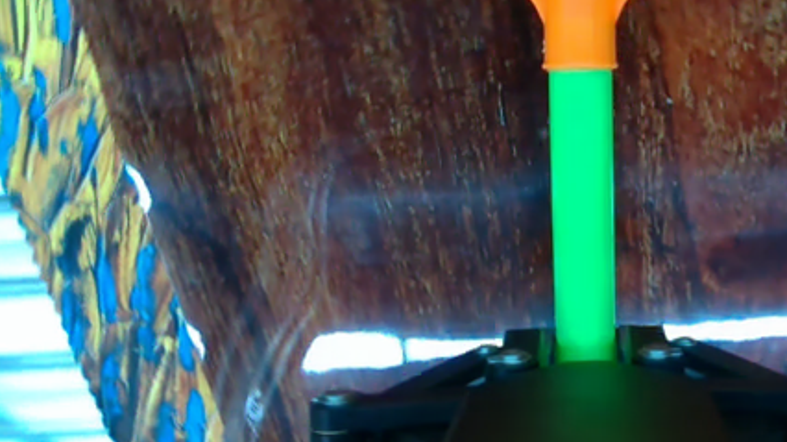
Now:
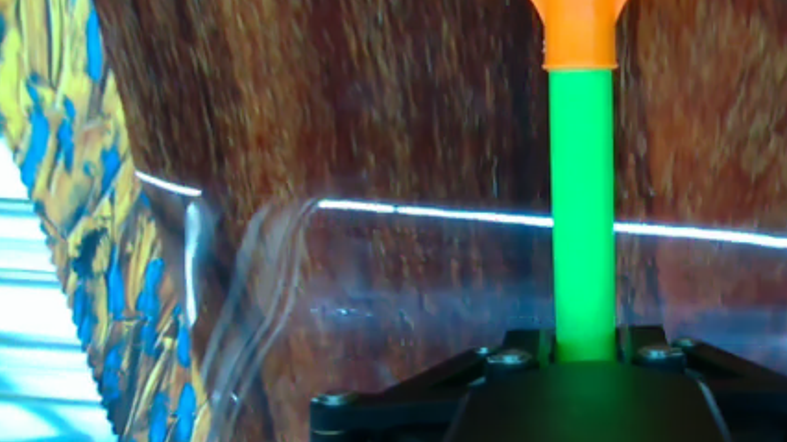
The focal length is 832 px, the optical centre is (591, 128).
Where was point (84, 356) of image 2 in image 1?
[78, 367]
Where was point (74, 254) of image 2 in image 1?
[58, 250]
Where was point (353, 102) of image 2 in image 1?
[343, 36]
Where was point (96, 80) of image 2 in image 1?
[67, 43]
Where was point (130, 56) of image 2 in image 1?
[100, 11]
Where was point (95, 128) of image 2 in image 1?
[68, 98]
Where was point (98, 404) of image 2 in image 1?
[100, 428]
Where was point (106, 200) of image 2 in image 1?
[87, 182]
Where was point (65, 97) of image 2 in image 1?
[34, 66]
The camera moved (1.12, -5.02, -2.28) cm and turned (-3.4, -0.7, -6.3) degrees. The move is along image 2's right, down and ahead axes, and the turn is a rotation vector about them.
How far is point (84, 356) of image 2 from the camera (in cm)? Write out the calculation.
Match in image 1: (78, 367)
Lens distortion: small
With the camera's turn undone = (78, 367) rotated by (3.4, 0.7, 6.3) degrees = (79, 257)
Disparity in y = 257 - 356 = -99 px
Pixels from centre = 257 - 128 = 129 px
Depth = (focal length * move down - pixels from centre * move ahead) / disparity = (832 * (-5.02) - 129 * (-2.28)) / (-99) = (-4176.64 - (-294.12)) / (-99) = -3882.52 / (-99) = 39.2 cm
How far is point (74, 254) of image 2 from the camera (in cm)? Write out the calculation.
Match in image 1: (58, 250)
Lens distortion: small
With the camera's turn undone = (58, 250) rotated by (3.4, 0.7, 6.3) degrees = (67, 142)
Disparity in y = 142 - 254 = -112 px
Pixels from centre = 142 - 128 = 14 px
Depth = (focal length * move down - pixels from centre * move ahead) / disparity = (832 * (-5.02) - 14 * (-2.28)) / (-112) = (-4176.64 - (-31.92)) / (-112) = -4144.72 / (-112) = 37.0 cm
